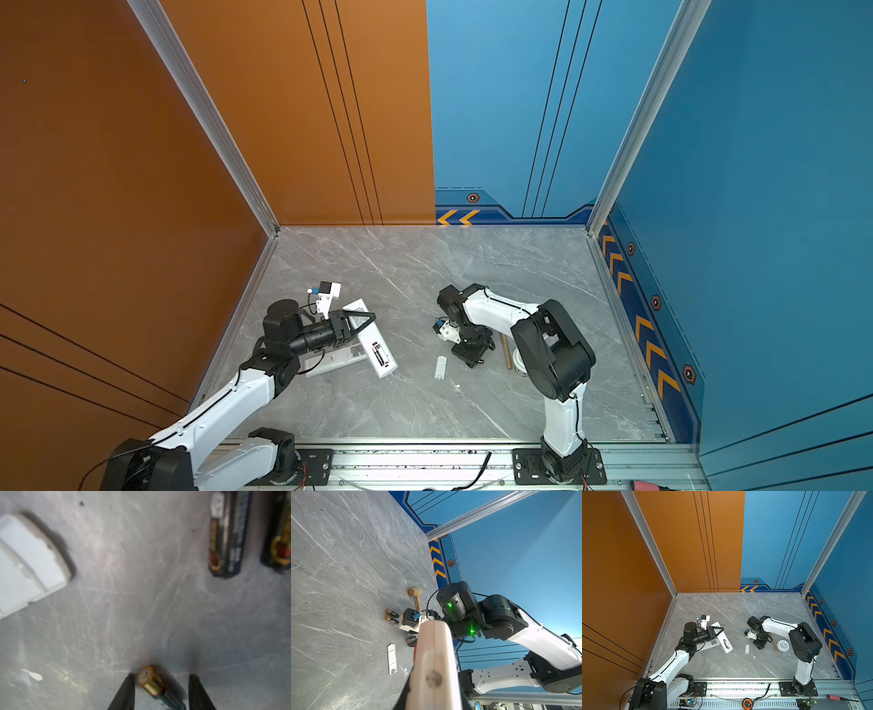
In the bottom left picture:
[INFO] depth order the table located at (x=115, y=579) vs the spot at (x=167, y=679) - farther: the spot at (x=167, y=679)
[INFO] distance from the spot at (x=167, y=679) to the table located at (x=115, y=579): 6.7cm
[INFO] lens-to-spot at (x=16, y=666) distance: 10.6cm
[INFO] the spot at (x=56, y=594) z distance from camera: 7.1cm
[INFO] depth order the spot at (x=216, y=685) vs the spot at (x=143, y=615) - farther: the spot at (x=216, y=685)
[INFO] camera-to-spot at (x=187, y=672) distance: 9.1cm
